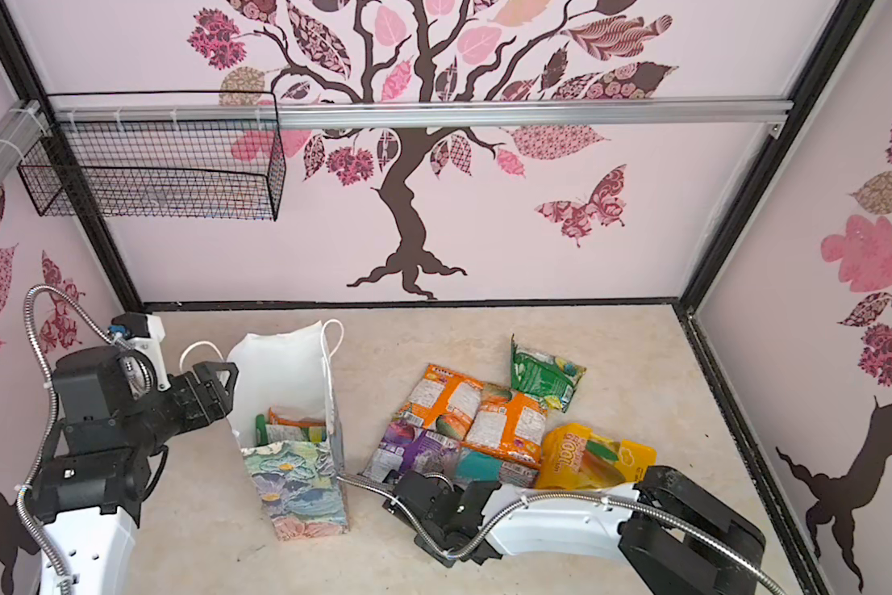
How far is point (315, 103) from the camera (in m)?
0.94
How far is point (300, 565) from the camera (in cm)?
88.8
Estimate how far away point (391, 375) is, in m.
1.11
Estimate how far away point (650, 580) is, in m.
0.49
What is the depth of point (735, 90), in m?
0.96
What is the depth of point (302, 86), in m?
0.93
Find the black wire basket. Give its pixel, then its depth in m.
(235, 173), 0.830 m
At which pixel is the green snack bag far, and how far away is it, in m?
(553, 380), 1.057 m
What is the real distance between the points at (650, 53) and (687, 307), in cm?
56.8
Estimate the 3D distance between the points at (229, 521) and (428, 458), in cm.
33.4
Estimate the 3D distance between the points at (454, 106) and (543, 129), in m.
0.17
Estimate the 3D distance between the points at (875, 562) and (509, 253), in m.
0.77
